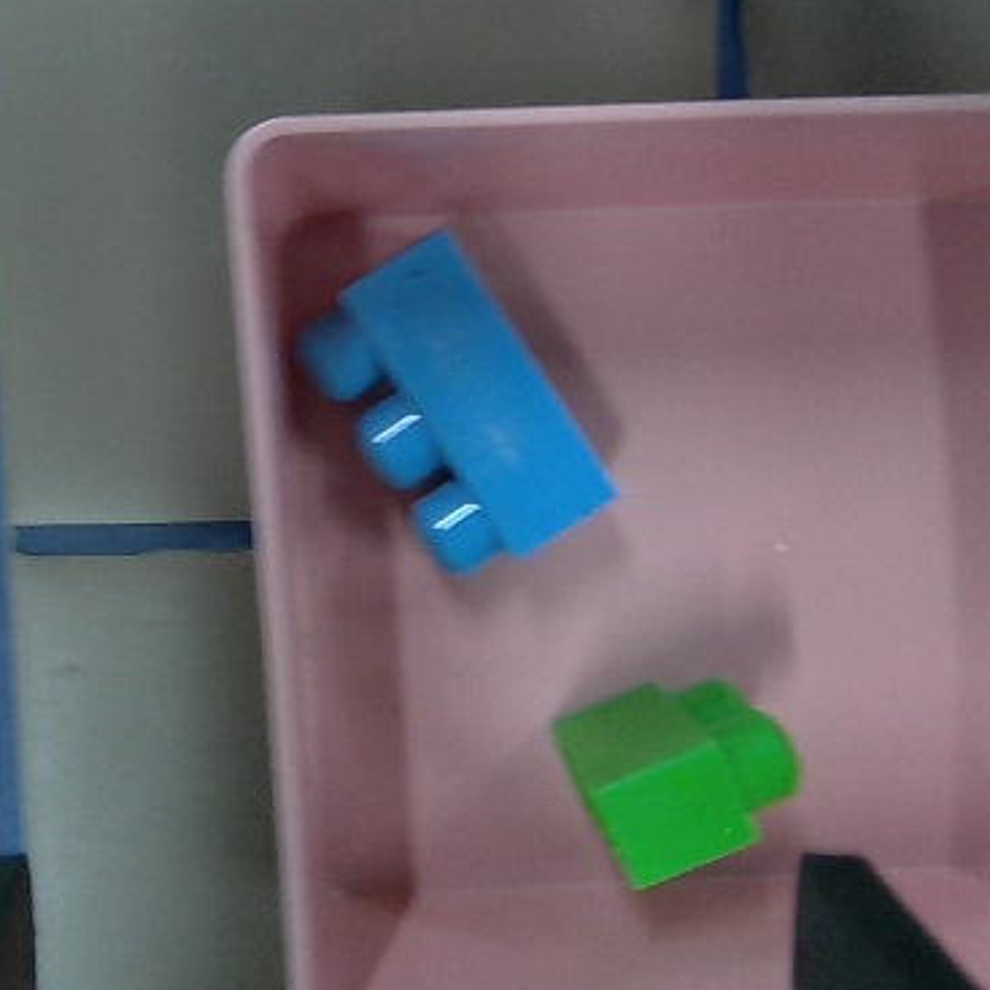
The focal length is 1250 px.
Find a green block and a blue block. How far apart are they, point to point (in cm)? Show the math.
Green block: pixel (675, 770), depth ≈ 34.8 cm
Blue block: pixel (470, 419), depth ≈ 37.2 cm
Offset in the image plane ≈ 11.2 cm
Depth offset = 37.2 - 34.8 = 2.4 cm
Distance = sqrt(offset in the image plane^2 + depth offset^2) = sqrt(11.2^2 + 2.4^2) = 11.5 cm
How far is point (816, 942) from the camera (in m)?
0.14
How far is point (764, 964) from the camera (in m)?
0.36
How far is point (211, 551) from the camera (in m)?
0.41
